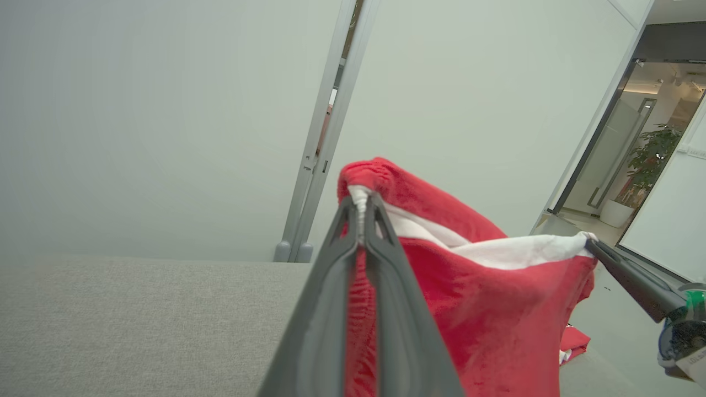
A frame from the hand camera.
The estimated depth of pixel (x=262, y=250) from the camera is 758 millimeters.
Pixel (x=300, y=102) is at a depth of 636 millimeters.
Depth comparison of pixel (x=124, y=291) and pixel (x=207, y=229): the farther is pixel (x=207, y=229).
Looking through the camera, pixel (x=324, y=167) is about 721 millimeters away.
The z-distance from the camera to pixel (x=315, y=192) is 742 millimeters.
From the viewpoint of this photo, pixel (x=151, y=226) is 633 millimeters away.
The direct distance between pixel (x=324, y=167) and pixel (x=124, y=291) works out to 485 millimeters.
